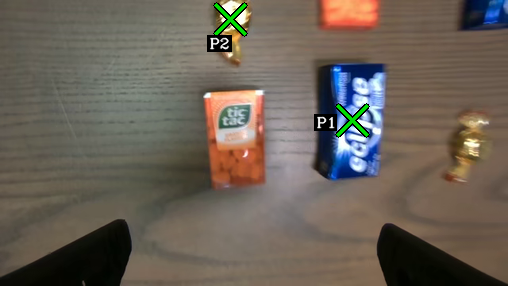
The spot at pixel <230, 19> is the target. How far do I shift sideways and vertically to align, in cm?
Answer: left 1.8, up 7.3
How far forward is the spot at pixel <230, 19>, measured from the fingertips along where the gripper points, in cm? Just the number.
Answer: 10.5
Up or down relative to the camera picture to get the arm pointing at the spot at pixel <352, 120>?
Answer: up
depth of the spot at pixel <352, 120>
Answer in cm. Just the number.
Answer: 16.8
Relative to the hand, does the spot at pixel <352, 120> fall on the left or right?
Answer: right
